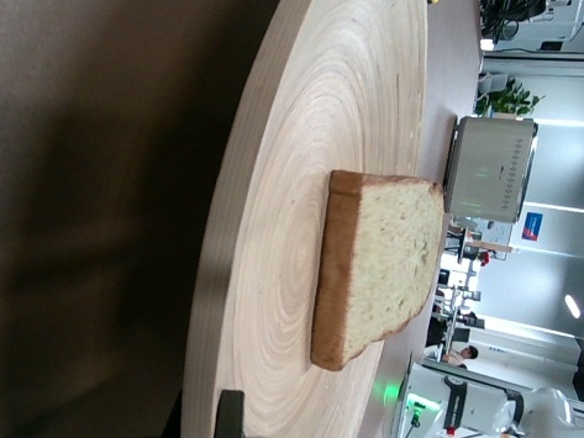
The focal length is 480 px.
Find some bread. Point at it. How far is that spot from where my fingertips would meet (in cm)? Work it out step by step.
Where the fingertips would meet: at (209, 418), depth ≈ 16.4 cm
Bread: at (377, 267), depth ≈ 29.1 cm
Forward = object depth - fingertip depth = 29.1 - 16.4 = 12.7 cm
Right of the fingertips ≈ 9.4 cm
Down from the fingertips ≈ -4.4 cm
Total distance = √(forward² + right² + down²) = √(12.7² + 9.4² + (-4.4)²) = 16.4 cm
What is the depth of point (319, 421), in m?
0.295
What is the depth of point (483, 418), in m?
1.143
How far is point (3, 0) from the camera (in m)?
0.094
